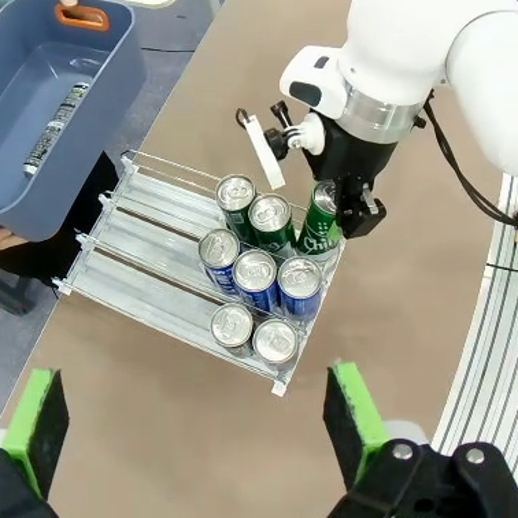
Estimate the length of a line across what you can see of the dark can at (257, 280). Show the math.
Real span ≈ 4.8 cm
Edges: (235, 282), (276, 280)
Apparent span = √((276 - 235)² + (282 - 280)²) = 41 px
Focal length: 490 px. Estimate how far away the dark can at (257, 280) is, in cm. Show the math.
Distance from the camera = focal length × real span / apparent span = 490 × 4.8 / 41 = 57.4 cm
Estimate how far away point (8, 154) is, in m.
0.60
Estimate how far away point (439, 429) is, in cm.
69.0
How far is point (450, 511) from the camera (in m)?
0.08
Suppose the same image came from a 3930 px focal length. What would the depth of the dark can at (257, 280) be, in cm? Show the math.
Distance from the camera = focal length × real span / apparent span = 3930 × 4.8 / 41 = 460.1 cm
